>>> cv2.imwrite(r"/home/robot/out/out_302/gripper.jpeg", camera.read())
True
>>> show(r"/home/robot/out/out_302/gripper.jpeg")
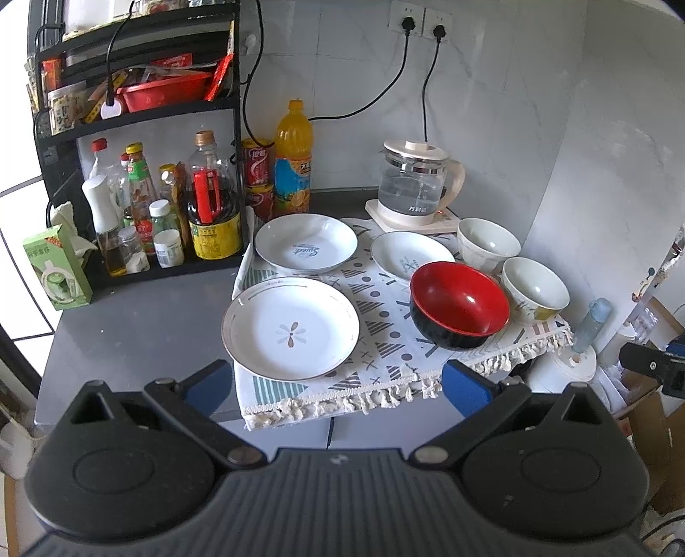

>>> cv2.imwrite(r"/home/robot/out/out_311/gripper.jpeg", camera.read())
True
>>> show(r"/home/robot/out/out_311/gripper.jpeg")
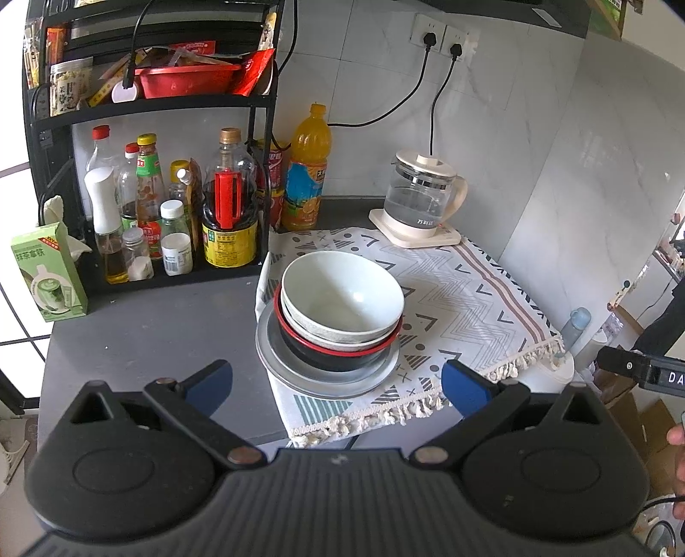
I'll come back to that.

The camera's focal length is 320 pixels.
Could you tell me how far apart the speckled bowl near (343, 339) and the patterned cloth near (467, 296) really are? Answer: My estimate is 42 cm.
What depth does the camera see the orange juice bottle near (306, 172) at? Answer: 63 cm or so.
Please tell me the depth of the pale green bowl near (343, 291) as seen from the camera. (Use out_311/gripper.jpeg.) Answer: About 47 cm from the camera.
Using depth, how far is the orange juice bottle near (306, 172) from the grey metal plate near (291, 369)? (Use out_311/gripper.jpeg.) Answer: It comes to 42 cm.
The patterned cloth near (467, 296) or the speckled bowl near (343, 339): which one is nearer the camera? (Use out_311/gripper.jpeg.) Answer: Should be the speckled bowl.
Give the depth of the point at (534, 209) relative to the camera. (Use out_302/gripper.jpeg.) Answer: About 115 cm from the camera.
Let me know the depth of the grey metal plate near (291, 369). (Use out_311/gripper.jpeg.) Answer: Looks like 39 cm.
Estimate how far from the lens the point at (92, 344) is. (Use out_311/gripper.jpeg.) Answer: It's roughly 40 cm from the lens.
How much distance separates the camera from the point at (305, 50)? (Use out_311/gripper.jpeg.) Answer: 52 cm from the camera.
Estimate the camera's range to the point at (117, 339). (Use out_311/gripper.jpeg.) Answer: Maybe 42 cm.
